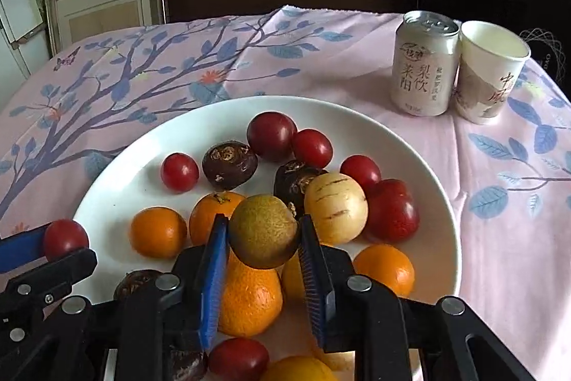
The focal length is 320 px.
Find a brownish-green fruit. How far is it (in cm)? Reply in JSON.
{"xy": [263, 237], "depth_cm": 10.8}
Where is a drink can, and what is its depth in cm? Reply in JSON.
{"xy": [425, 57], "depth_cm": 23.9}
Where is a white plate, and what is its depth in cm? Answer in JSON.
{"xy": [139, 187], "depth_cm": 24.0}
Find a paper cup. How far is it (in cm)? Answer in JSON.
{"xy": [493, 53], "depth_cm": 20.4}
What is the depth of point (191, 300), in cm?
7.4
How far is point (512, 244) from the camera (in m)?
0.167
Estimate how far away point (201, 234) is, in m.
0.180
